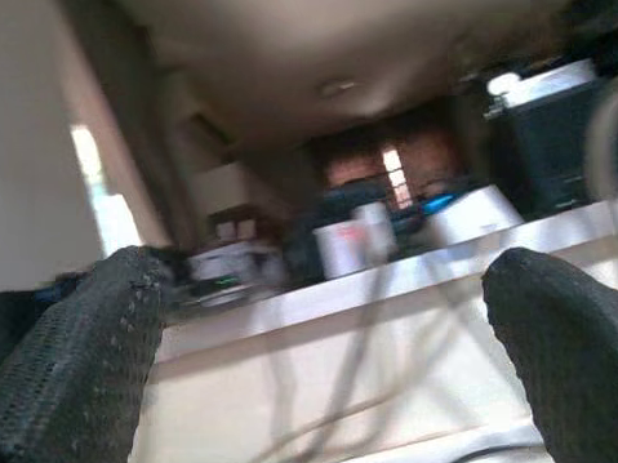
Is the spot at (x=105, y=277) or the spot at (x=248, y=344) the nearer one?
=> spot at (x=105, y=277)
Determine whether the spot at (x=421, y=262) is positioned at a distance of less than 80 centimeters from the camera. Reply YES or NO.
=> YES.
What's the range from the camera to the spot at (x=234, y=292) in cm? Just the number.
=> 54.1
